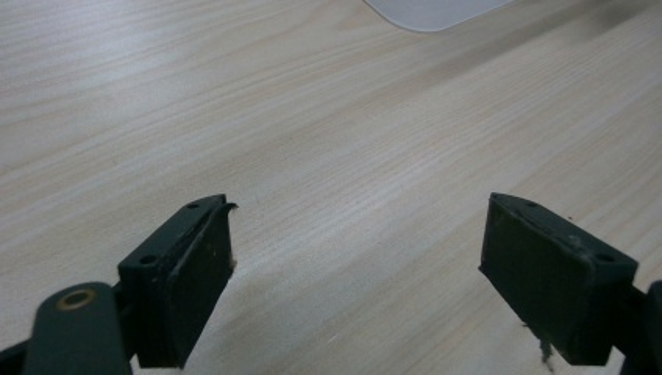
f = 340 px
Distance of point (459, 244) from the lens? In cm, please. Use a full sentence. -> Point (459, 244) lies at roughly 14.1 cm from the camera.
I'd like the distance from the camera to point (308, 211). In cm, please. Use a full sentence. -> The depth of point (308, 211) is 14.1 cm.
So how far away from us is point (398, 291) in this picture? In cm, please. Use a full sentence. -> The distance from the camera to point (398, 291) is 12.8 cm.
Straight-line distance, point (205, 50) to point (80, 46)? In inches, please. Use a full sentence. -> The segment joining point (205, 50) and point (80, 46) has a length of 2.5 in.
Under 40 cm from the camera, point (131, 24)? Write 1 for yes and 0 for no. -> 1
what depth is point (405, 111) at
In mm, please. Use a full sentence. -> The estimated depth of point (405, 111) from the camera is 176 mm.
